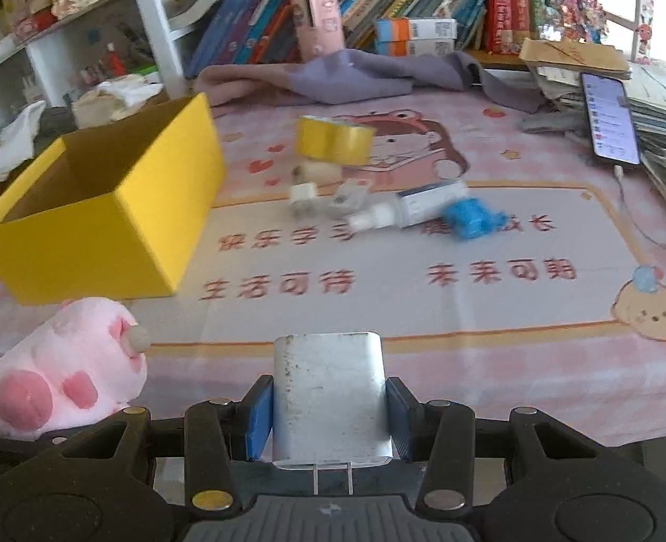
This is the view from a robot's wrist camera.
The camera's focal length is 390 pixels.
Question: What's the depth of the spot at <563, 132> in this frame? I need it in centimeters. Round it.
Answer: I'd estimate 48 centimeters.

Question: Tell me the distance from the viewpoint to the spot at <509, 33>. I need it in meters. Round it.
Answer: It's 0.64 meters away.

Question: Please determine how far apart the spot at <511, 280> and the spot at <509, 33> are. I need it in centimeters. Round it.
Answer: 63 centimeters or so.

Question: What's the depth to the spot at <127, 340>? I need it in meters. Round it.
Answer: Looks like 0.16 meters.

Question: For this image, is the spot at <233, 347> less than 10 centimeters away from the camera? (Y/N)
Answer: N

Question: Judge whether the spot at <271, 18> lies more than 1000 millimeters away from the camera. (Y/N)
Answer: N

